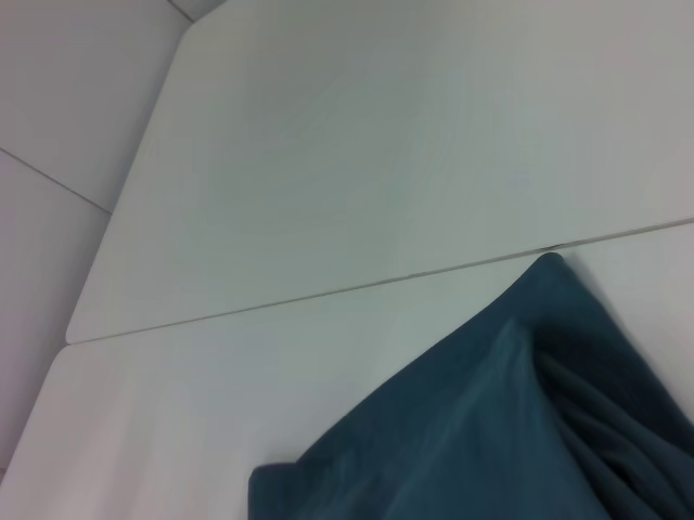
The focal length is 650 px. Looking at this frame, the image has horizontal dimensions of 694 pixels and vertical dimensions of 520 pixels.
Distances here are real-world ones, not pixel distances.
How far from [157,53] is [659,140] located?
0.896 meters

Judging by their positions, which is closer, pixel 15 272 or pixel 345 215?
pixel 345 215

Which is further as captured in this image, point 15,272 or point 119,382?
point 15,272

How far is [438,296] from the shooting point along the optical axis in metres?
0.480

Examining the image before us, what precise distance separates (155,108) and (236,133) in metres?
0.306

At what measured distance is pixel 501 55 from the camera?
563 mm

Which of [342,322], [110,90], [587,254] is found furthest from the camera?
[110,90]

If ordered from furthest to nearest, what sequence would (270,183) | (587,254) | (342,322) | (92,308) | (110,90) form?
1. (110,90)
2. (92,308)
3. (270,183)
4. (342,322)
5. (587,254)

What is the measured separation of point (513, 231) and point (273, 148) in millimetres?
369

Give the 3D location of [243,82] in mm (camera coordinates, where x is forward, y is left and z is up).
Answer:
(891, 149, 243)

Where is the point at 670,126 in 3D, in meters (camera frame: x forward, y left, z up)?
(0.421, -0.201, 0.087)

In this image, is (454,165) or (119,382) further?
(119,382)

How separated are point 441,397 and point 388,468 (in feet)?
0.193

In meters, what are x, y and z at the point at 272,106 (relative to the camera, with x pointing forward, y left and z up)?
(0.802, 0.099, 0.190)

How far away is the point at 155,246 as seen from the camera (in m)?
0.831

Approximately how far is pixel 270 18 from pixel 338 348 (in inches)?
23.27

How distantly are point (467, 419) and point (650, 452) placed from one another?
10.7 centimetres

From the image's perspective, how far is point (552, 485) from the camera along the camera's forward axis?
350mm

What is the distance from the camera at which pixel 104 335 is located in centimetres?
80.5

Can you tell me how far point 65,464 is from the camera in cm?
72.1

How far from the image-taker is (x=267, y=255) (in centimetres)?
65.6

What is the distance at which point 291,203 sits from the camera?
673mm

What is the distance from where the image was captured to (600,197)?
430 millimetres
